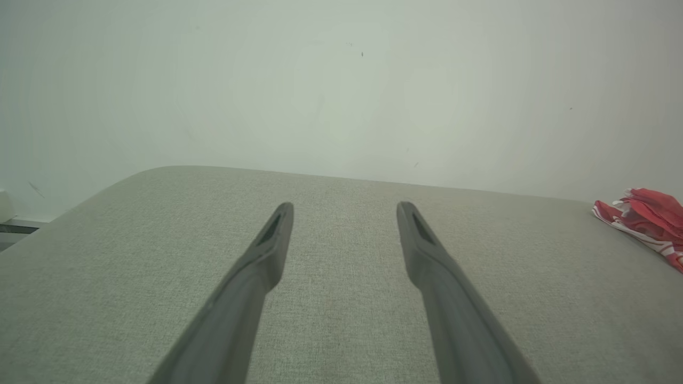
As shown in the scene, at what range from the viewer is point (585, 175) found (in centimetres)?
74.0

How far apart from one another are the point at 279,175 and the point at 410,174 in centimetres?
37.7

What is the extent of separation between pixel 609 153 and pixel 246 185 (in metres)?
0.986

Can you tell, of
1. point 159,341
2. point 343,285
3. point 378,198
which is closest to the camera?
point 159,341

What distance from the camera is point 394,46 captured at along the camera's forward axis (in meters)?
0.583

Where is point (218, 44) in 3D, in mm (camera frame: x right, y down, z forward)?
(-281, -363, 568)

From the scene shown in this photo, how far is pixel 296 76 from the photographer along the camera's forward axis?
0.604 m

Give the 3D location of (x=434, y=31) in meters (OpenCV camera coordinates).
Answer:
(0.208, -0.392, 0.574)

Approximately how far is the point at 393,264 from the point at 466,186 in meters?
0.548

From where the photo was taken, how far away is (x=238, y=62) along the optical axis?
23.08 inches

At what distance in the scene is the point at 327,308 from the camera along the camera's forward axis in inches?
9.62

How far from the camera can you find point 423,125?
26.10 inches

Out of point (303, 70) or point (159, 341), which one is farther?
point (303, 70)

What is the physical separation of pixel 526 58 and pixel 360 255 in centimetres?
66.3

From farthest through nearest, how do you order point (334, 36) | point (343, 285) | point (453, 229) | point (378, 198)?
point (334, 36) > point (378, 198) > point (453, 229) > point (343, 285)

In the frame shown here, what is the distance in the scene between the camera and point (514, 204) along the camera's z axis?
1.663ft

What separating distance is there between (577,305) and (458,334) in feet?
1.092

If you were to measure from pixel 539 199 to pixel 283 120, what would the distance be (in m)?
0.626

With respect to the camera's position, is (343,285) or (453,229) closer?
(343,285)

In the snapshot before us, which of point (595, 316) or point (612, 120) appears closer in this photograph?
point (595, 316)

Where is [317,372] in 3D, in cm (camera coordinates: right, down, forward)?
(-2.0, 13.3, 19.9)

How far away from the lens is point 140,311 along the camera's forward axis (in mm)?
216

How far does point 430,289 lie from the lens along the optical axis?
7.6 centimetres
